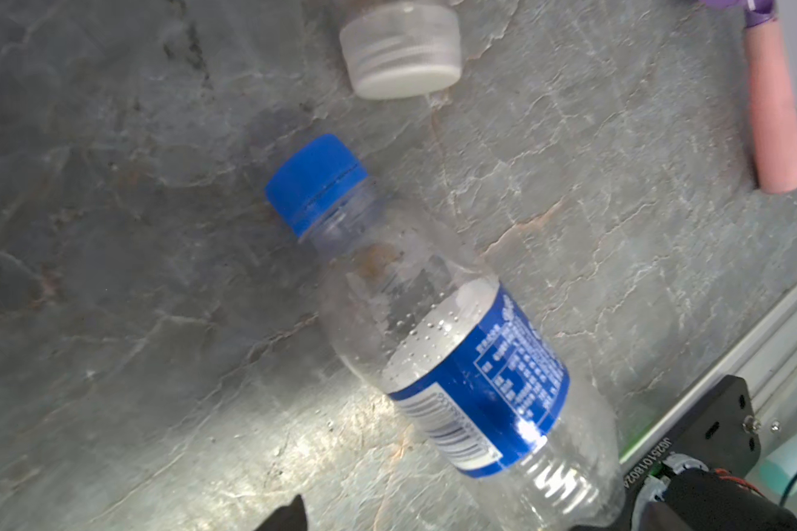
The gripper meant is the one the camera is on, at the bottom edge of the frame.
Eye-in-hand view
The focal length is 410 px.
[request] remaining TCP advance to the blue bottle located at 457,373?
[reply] 0.035m
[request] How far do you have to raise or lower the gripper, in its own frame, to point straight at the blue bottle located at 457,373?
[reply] up 0.016m
